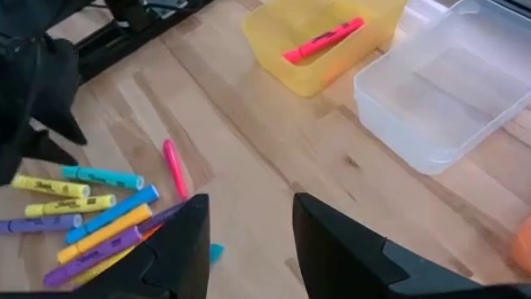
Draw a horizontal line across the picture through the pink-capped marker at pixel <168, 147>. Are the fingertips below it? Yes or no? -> yes
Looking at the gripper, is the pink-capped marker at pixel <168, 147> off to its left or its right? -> left
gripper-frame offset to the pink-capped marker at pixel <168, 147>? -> left: 8.1 cm; down: 11.0 cm; forward: 35.6 cm
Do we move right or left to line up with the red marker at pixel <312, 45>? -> right
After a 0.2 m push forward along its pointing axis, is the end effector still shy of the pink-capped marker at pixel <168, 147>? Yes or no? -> yes
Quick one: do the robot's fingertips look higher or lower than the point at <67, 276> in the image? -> higher
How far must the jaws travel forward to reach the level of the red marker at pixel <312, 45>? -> 41.5 cm
